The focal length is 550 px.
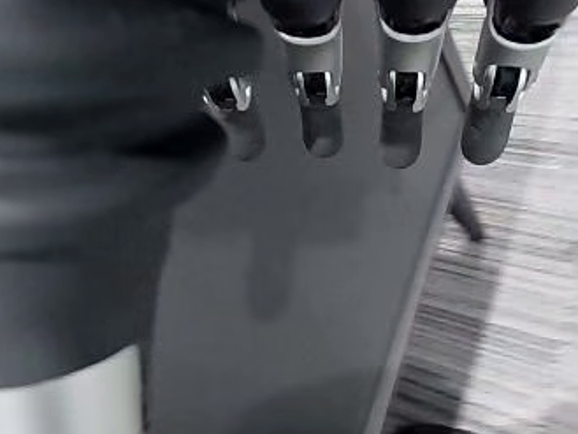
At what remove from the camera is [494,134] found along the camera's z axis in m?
0.171

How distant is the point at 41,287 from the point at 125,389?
20 mm

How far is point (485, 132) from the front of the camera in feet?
0.558

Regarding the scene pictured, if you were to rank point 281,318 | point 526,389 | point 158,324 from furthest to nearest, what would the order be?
point 526,389 → point 281,318 → point 158,324

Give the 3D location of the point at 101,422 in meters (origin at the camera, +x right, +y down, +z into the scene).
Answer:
(-0.024, 0.027, 0.073)

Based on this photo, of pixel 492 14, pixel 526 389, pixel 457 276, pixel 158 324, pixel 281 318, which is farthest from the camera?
pixel 457 276

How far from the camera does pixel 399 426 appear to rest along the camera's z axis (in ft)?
2.075

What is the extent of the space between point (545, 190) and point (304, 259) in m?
0.401

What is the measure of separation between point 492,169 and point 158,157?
0.682 metres

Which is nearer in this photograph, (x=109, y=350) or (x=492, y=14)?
(x=109, y=350)

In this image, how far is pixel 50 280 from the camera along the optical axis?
6.3 cm

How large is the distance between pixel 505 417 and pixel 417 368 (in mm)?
117

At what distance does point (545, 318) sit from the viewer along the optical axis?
0.589 metres

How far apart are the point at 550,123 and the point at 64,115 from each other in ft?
2.338

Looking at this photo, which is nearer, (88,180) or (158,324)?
(88,180)

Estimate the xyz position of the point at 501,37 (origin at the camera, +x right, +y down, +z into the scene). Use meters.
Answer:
(0.049, -0.041, 0.128)

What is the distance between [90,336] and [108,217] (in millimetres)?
16

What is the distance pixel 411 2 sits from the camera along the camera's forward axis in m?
0.113

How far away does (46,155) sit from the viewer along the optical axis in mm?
56

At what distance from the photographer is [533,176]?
65.7cm

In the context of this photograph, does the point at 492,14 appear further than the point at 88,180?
Yes

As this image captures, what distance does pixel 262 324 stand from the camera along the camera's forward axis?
0.355m

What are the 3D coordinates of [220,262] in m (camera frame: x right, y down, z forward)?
(-0.038, 0.026, 0.316)
